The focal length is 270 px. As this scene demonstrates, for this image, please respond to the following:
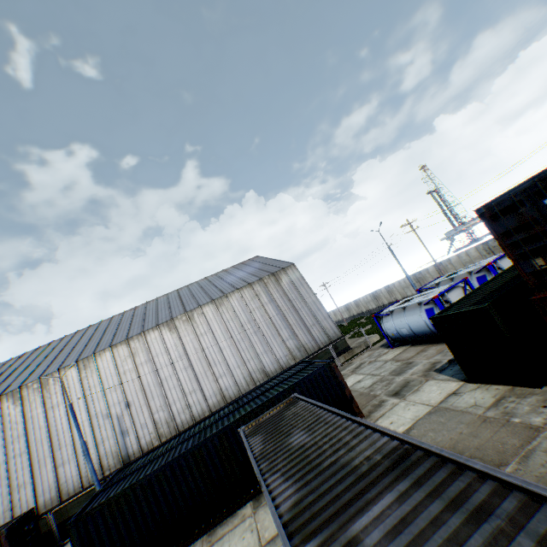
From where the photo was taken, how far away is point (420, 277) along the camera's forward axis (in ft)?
125

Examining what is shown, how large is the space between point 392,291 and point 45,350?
157 feet

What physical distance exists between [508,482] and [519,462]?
564cm

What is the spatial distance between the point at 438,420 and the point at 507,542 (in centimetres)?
890

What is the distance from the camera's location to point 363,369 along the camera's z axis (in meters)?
20.6

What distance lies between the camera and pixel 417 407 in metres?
11.6

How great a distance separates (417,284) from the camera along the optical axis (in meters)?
39.2

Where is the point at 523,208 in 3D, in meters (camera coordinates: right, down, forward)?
(6.72, -1.76, 7.36)

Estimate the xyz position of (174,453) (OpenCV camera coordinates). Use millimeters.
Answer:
(-4478, 8161, 12406)

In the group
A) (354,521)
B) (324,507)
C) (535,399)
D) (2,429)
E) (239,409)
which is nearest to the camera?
(354,521)

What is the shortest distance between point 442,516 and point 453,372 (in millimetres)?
12018

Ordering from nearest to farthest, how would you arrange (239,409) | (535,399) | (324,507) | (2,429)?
(324,507) < (535,399) < (239,409) < (2,429)

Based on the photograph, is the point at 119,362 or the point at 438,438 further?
the point at 119,362

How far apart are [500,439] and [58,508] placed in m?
27.7

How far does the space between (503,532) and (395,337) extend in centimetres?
1996

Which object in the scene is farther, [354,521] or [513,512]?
[354,521]

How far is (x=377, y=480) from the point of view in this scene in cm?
418

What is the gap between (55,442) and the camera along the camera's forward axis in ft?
70.5

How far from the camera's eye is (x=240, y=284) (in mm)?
30875

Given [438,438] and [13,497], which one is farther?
[13,497]

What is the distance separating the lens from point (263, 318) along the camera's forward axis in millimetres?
28125

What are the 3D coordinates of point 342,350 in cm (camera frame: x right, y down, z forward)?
(689, 775, 2741)

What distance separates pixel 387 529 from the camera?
10.8ft
